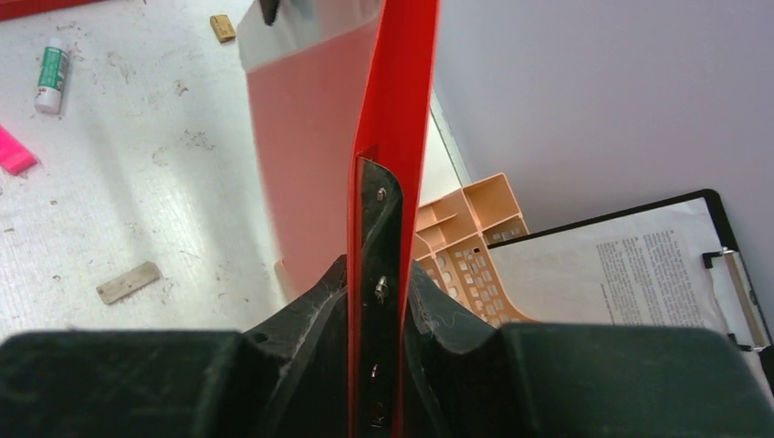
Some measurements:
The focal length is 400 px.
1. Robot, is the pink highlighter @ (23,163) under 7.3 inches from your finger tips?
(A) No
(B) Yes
A
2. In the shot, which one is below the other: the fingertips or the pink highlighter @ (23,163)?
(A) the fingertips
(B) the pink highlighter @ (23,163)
A
